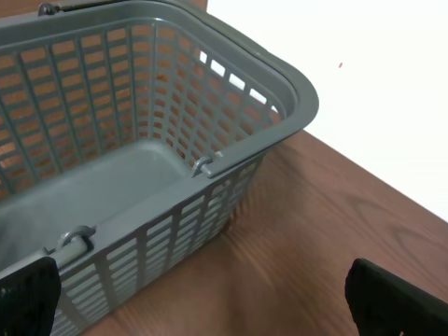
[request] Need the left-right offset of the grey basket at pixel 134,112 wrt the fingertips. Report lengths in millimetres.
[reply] left: 111 millimetres
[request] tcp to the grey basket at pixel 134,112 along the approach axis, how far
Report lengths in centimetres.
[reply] 42.5 centimetres
